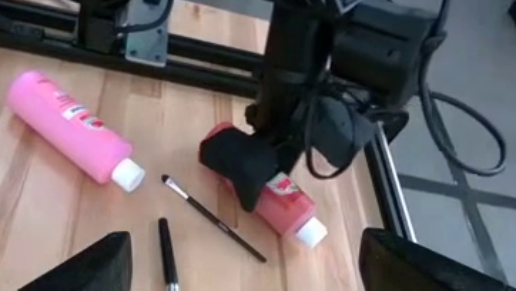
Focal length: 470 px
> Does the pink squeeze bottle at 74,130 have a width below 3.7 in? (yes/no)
Yes.
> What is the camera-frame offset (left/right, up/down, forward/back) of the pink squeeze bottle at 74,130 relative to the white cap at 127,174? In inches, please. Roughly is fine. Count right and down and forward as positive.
[-2, -2, +0]
